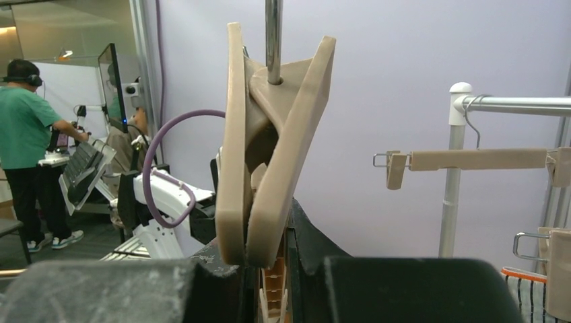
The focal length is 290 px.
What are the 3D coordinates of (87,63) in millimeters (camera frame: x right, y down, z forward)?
(-2164, -1093, 3149)

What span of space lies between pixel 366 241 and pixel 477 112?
16.68 inches

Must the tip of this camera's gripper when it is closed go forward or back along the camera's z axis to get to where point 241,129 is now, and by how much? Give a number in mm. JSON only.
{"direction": "back", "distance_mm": 66}

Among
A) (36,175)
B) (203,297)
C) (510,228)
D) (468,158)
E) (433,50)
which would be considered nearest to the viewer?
(203,297)

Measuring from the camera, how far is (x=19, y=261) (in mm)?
2345

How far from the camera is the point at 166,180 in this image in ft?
1.748

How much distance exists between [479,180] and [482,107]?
394 mm

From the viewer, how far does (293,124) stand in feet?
0.274

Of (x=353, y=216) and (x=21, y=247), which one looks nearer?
(x=353, y=216)

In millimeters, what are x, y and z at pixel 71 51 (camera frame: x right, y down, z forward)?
(-2367, -1236, 3171)

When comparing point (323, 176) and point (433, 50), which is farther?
point (323, 176)

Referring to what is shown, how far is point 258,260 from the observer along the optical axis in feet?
0.238

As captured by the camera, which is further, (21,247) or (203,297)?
(21,247)

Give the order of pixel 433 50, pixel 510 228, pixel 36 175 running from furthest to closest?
pixel 36 175, pixel 510 228, pixel 433 50

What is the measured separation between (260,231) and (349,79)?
700mm

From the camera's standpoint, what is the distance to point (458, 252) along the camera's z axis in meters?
0.755

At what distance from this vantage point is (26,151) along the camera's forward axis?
2353mm

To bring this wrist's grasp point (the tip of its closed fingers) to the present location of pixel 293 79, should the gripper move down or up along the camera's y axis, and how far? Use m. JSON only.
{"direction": "up", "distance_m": 0.050}

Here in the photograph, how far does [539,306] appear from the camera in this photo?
19.0 cm

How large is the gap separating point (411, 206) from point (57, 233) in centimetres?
317.0

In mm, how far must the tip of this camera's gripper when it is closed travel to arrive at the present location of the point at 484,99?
372

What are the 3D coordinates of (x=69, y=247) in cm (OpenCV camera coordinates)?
(-202.3, 79.1, 269.5)

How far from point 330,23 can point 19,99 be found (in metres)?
2.744

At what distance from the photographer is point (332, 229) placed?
817 mm

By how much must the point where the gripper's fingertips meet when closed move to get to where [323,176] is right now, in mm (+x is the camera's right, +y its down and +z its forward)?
(106, 15, 638)

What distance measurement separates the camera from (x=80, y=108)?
9.837ft

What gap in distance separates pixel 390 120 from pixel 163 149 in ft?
2.167
